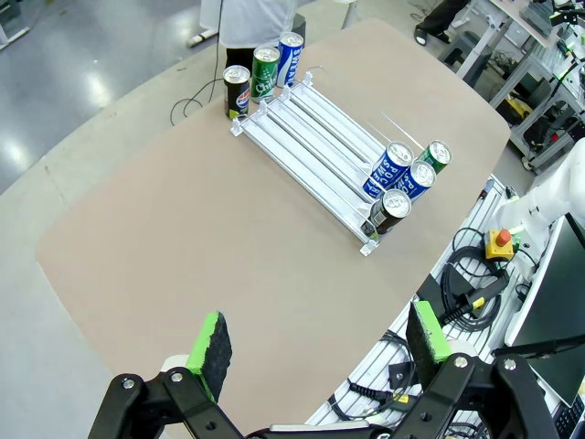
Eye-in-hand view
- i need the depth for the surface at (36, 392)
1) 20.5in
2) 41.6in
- 2) 41.6in
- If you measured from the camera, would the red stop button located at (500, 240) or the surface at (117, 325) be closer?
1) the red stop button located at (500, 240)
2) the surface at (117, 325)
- 2) the surface at (117, 325)
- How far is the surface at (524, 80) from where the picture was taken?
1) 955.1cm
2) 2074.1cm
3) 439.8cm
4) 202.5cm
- 4) 202.5cm
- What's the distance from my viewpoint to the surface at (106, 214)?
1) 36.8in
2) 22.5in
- 2) 22.5in
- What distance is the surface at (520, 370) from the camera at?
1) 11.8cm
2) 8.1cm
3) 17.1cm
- 2) 8.1cm
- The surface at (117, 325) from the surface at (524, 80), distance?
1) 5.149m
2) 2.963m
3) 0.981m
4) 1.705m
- 2) 2.963m
